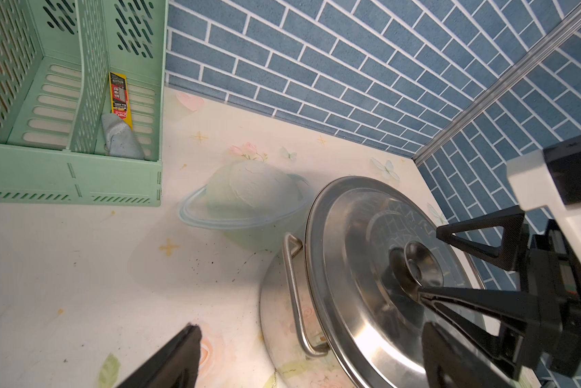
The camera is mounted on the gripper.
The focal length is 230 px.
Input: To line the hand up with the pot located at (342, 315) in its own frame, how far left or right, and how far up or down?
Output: right: 2.6 centimetres, then down: 8.1 centimetres
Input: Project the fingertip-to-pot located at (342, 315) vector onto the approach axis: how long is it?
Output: 6.7 centimetres
